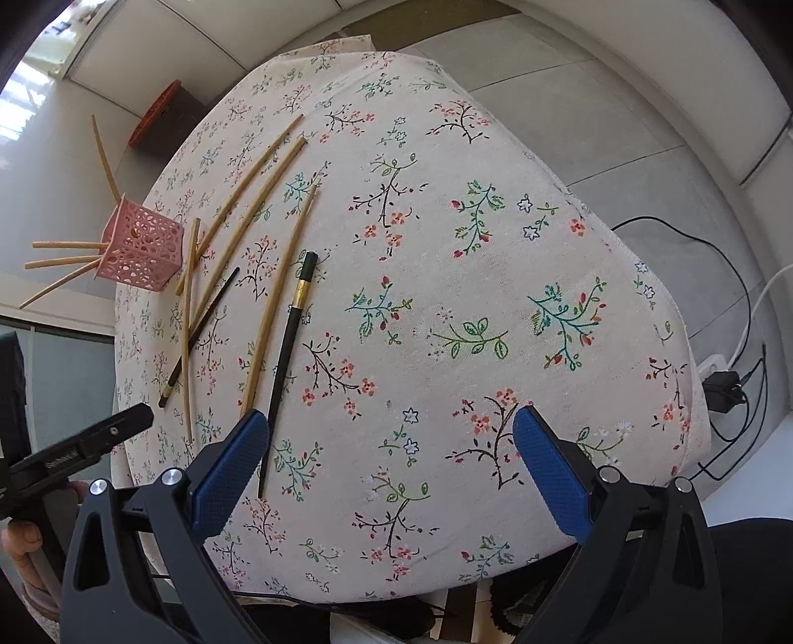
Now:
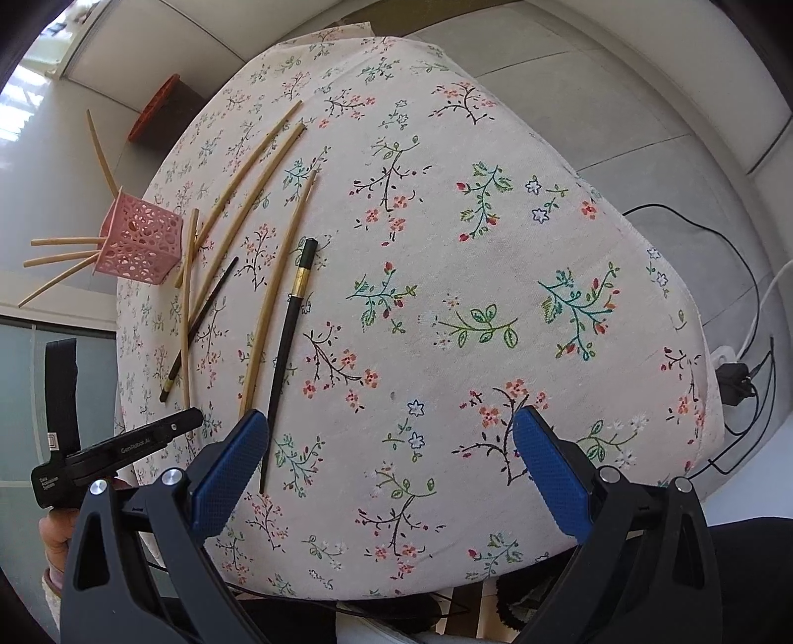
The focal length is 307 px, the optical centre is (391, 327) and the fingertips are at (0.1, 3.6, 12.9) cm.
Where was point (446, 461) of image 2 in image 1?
[440, 467]
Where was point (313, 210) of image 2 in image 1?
[313, 223]
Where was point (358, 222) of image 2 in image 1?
[357, 237]
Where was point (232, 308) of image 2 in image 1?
[232, 317]
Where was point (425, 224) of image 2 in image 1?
[421, 240]
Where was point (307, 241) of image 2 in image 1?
[307, 254]
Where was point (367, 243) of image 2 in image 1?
[365, 258]
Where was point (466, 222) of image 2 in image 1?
[460, 239]
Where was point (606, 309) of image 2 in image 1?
[592, 322]
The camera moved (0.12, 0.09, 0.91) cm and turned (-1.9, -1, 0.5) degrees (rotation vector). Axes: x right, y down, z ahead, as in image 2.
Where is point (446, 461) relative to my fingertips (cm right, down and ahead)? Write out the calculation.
Same point in image 1: (440, 467)
Lens distortion: small
With the camera's turn undone = (440, 467) rotated by (1.9, 1, -0.5) degrees = (446, 455)
Shift in y = 455 - 461 = -6 px, too small to triangulate
Estimated depth: about 15.4 cm
Right of the camera: about 3.0 cm
Down from the camera: about 7.3 cm
From the fingertips = (right, down, depth) - fingertips = (3.0, 7.3, 15.4) - (0.1, 3.6, 12.9) = (2.9, 3.7, 2.5) cm
Would closing now pinch that exact spot? no
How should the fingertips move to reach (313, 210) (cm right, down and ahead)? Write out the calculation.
Same point in image 1: (313, 223)
Lens distortion: small
With the camera's turn undone = (313, 223) rotated by (1.9, 1, -0.5) degrees = (317, 213)
Shift in x = 317 - 313 = 4 px, too small to triangulate
Estimated depth: about 21.0 cm
Right of the camera: about -5.8 cm
Down from the camera: about -8.7 cm
From the fingertips = (right, down, depth) - fingertips = (-5.8, -8.7, 21.0) - (0.1, 3.6, 12.9) = (-5.9, -12.3, 8.1) cm
Would closing now pinch that exact spot? no
